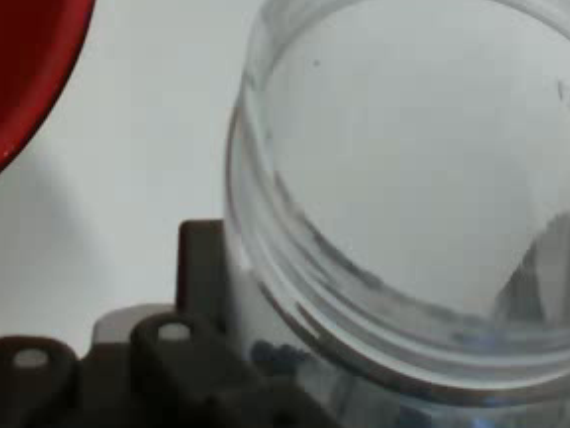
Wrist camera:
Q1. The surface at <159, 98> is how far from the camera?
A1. 15.1 in

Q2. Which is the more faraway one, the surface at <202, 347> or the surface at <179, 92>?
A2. The surface at <179, 92>

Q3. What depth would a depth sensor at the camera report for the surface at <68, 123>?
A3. 14.2 in

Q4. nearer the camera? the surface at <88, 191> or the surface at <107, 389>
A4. The surface at <107, 389>

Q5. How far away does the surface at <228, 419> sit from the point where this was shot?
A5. 4.6 in

